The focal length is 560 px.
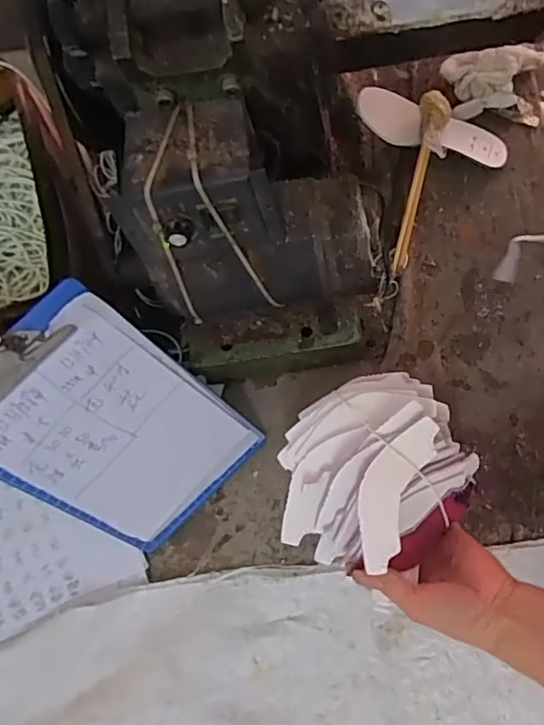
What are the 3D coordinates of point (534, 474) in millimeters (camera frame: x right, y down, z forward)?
(243, 104, 474)

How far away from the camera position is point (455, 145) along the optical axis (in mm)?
533

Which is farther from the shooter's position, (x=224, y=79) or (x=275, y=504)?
(x=275, y=504)

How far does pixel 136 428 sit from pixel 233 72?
0.903 ft

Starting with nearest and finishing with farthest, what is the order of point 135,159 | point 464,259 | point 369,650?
point 135,159 < point 369,650 < point 464,259

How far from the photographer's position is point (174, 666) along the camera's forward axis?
50.0 cm

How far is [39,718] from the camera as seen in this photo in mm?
515

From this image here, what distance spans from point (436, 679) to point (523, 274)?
378 mm

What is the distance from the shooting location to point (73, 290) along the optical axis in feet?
1.373

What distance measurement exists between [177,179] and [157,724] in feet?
1.432

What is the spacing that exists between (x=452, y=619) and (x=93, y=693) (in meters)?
0.320

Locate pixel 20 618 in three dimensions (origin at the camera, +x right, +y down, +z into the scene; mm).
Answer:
(-211, 226, 539)

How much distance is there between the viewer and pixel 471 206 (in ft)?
1.759

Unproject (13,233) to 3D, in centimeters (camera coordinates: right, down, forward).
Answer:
(-20.2, -10.5, 50.4)

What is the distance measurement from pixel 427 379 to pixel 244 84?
0.294 metres

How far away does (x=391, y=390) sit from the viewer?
446mm

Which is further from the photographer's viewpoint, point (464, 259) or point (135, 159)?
point (464, 259)

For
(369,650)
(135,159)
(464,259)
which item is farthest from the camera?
(464,259)

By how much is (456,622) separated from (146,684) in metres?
0.278

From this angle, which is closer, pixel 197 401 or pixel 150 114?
pixel 150 114

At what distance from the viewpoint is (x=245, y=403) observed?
21.68 inches

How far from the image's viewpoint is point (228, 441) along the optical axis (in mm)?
517

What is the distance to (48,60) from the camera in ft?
1.366
